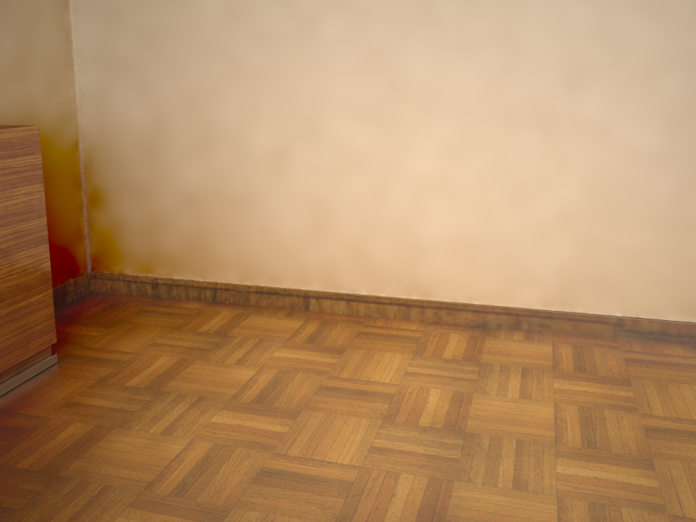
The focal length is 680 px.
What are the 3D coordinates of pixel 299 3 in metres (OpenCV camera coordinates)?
(-0.21, -1.09, 2.80)

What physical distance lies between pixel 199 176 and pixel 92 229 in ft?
2.20

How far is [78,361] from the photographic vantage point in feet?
8.65

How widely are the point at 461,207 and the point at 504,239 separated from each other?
0.22 meters

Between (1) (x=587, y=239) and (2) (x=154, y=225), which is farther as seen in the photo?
(2) (x=154, y=225)

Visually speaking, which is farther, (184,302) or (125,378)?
(184,302)

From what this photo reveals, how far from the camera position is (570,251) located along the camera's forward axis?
2.77 m

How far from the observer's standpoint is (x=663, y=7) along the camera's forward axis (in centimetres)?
244

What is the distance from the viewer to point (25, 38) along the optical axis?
2.85 meters

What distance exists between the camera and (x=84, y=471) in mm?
1937

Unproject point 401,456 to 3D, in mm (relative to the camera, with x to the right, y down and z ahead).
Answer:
(152, 549, 2000)

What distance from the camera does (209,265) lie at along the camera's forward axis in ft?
10.6

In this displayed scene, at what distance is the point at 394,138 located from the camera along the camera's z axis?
284cm

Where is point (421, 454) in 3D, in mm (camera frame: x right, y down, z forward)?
(209, 547, 2008)

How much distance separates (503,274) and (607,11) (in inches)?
44.0

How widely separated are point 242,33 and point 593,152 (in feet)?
5.11

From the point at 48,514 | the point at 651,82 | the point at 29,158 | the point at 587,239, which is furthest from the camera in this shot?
the point at 587,239

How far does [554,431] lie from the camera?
2.12 metres

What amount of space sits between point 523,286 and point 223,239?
1366 millimetres

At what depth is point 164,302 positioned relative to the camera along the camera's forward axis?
329 centimetres

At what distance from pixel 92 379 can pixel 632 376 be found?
6.32ft

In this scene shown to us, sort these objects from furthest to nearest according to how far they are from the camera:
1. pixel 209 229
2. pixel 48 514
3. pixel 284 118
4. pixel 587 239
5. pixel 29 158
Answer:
pixel 209 229 → pixel 284 118 → pixel 587 239 → pixel 29 158 → pixel 48 514
